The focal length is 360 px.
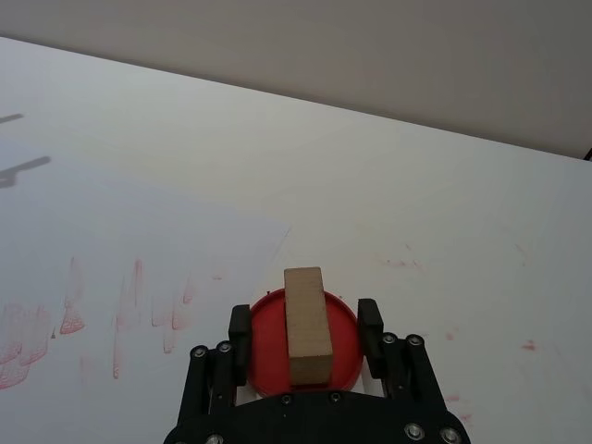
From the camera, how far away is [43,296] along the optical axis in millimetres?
210

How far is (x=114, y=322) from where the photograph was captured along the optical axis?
20.1 cm

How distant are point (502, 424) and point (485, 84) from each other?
277mm

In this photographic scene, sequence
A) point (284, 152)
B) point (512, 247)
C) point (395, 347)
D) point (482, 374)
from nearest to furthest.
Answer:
point (395, 347)
point (482, 374)
point (512, 247)
point (284, 152)

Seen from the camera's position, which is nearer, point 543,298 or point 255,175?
point 543,298

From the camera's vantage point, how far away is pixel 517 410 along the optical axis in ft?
0.593

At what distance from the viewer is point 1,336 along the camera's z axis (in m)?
0.193

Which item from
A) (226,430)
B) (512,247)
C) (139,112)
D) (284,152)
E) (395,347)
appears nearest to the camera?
(226,430)

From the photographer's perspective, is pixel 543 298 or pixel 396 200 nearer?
pixel 543 298

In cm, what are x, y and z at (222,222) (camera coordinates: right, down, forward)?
(-5.3, 0.0, 25.8)

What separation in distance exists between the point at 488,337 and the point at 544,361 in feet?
0.099

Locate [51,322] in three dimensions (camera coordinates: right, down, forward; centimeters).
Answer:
(-13.7, 5.6, 19.9)

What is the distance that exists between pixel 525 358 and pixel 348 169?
181mm

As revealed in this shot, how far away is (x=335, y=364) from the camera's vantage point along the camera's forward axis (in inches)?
6.42

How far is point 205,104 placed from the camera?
1.199ft

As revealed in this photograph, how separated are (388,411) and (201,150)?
0.263 meters

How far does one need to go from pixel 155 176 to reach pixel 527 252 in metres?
0.283

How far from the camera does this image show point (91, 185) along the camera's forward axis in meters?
0.276

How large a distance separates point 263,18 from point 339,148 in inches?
5.98

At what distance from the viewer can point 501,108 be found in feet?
1.097

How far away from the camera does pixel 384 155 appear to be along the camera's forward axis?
1.056ft

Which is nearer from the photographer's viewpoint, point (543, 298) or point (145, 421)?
point (145, 421)

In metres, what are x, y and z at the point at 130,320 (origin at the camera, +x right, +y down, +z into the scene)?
(-0.094, 0.055, 0.203)
